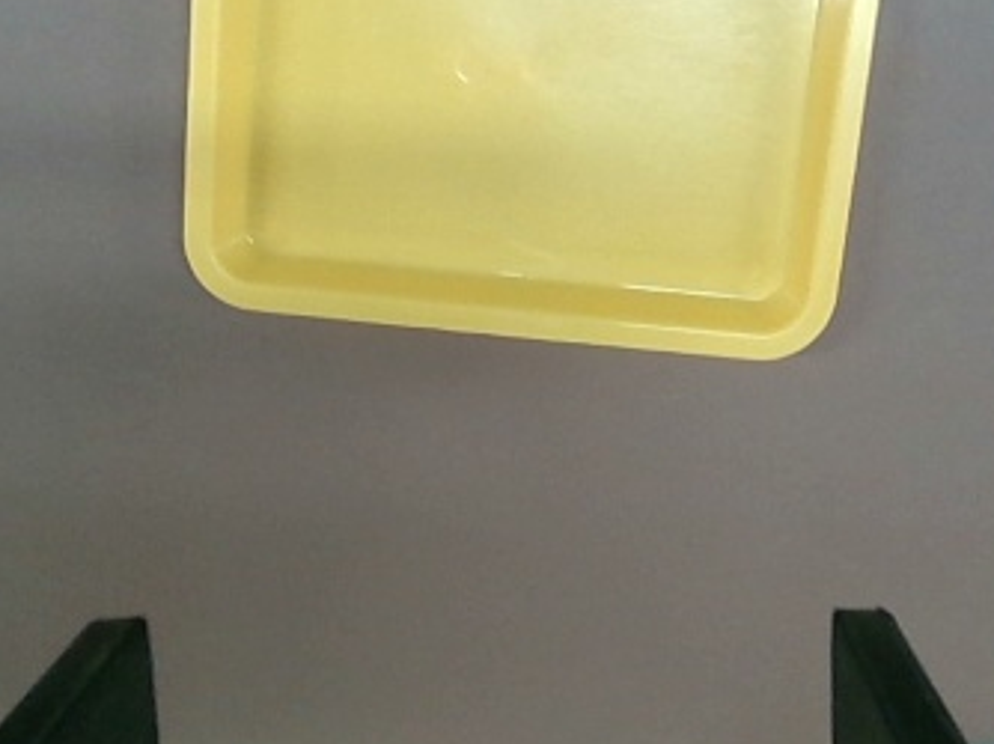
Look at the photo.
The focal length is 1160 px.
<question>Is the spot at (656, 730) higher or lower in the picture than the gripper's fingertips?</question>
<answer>lower</answer>
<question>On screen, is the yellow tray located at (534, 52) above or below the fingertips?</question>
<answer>above</answer>
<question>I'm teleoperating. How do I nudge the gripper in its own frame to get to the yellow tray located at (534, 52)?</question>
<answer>left: 0.1 in; up: 3.6 in; forward: 17.3 in</answer>
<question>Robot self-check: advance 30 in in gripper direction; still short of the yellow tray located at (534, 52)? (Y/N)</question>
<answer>N</answer>
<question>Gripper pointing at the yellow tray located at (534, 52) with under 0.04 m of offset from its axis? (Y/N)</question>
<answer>N</answer>
